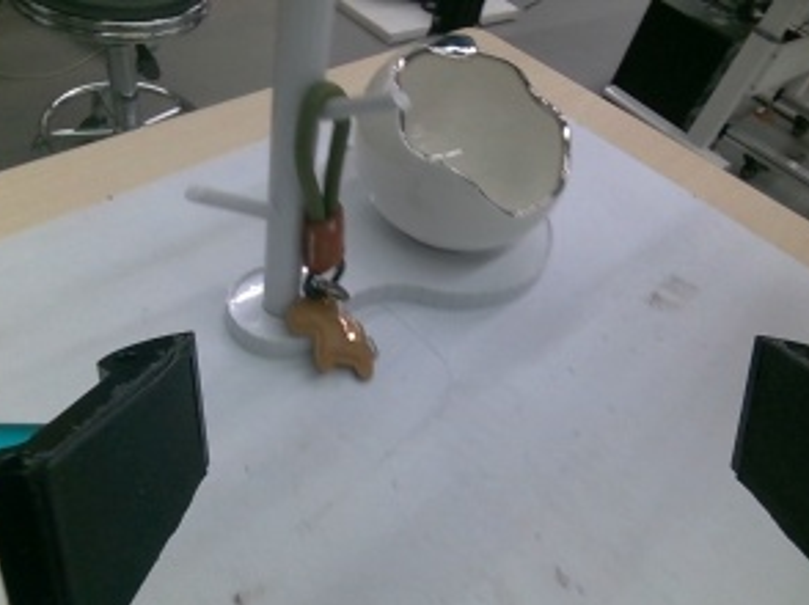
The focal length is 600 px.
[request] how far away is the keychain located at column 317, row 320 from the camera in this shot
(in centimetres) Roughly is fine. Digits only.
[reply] 32
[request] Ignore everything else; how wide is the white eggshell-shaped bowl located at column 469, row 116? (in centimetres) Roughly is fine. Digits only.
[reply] 12
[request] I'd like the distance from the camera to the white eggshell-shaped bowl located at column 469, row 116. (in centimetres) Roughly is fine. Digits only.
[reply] 40
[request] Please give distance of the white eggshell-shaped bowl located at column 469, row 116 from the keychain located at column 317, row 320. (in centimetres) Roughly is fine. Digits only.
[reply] 18
